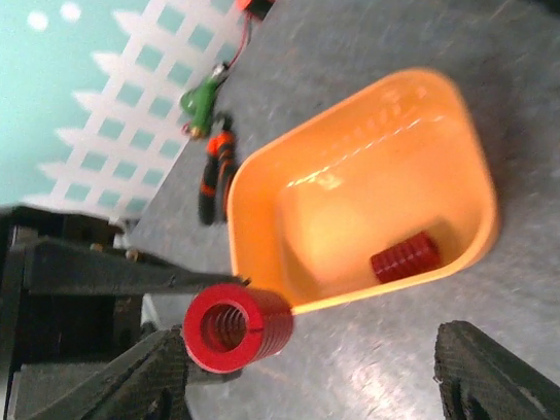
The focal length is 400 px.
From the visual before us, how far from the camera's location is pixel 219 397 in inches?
18.23

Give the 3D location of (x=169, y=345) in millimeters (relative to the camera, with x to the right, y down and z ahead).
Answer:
(-23, 29, 86)

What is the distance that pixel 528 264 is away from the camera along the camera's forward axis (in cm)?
28.2

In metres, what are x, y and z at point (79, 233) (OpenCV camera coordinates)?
(-0.097, 0.011, 0.197)

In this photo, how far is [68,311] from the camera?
174mm

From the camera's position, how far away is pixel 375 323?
352 millimetres

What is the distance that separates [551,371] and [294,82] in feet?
1.231

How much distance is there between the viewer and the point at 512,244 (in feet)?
0.954

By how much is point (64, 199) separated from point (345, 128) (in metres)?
0.476

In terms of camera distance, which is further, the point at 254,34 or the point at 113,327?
the point at 254,34

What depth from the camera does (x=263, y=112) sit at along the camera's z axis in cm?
50.2

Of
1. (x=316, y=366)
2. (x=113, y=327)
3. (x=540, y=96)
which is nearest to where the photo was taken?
(x=113, y=327)

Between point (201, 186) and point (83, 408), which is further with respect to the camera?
point (201, 186)

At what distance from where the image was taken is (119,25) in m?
0.511

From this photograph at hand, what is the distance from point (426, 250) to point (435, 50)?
18.8cm

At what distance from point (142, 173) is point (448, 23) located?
50.4 centimetres

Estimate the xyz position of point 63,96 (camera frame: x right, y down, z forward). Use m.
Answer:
(-0.284, -0.149, 0.532)

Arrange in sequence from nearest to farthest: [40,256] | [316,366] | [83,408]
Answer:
1. [83,408]
2. [40,256]
3. [316,366]

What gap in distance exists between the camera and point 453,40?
35.0 centimetres

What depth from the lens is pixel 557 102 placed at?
0.286 m

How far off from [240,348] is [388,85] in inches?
9.87

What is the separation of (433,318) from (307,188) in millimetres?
181

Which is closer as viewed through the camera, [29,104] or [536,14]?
[536,14]
